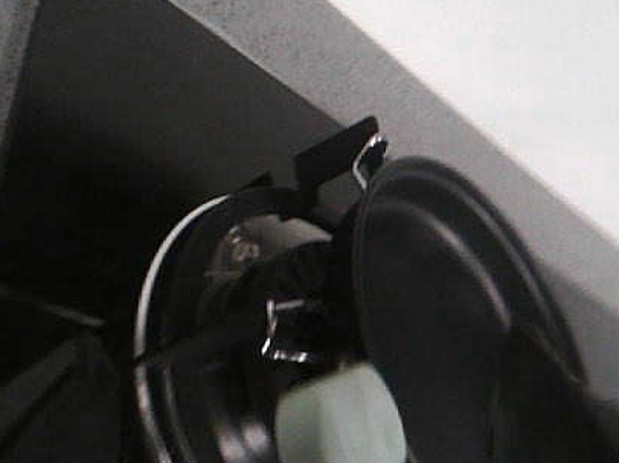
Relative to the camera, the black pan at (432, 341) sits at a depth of 0.311 m.
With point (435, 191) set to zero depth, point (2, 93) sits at -0.054 m.
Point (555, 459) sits 0.094 m from the camera.
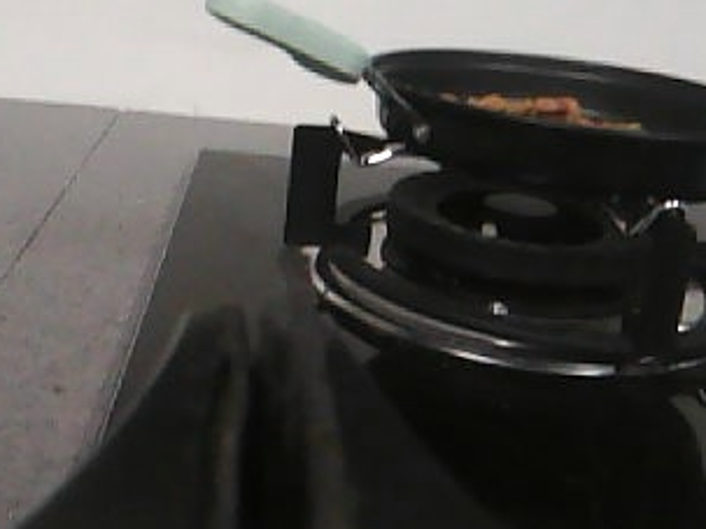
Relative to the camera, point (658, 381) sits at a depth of 0.424 m.
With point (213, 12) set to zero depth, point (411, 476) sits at -0.296 m.
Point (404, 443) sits 0.094 m from the camera.
